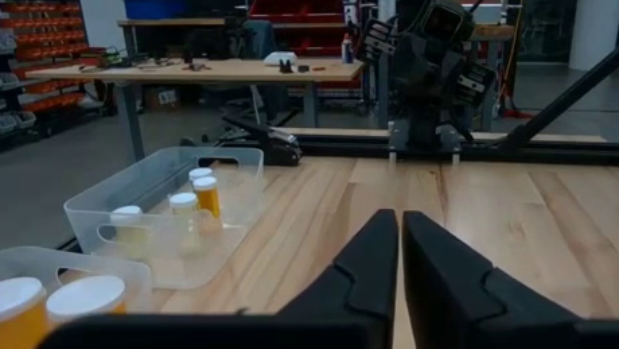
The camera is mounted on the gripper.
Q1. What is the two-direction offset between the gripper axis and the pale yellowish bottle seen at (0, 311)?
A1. 24.6 centimetres left / 13.2 centimetres down.

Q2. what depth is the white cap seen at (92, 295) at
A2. Roughly 29.2 centimetres.

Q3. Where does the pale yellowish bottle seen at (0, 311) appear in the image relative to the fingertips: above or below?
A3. Below.

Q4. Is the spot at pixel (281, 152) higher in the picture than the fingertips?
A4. Yes.

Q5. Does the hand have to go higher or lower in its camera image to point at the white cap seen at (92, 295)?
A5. Down.

